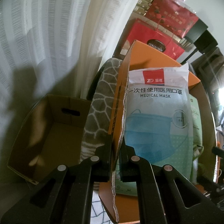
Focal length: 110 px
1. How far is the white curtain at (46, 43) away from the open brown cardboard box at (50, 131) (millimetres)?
376 millimetres
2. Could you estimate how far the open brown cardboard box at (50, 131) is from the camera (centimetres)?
42.8 centimetres
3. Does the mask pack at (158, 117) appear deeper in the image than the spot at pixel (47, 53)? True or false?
False
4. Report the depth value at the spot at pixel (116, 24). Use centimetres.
19.1 centimetres
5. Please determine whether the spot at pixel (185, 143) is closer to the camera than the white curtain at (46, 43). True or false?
True
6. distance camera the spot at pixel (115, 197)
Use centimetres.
12.6 centimetres
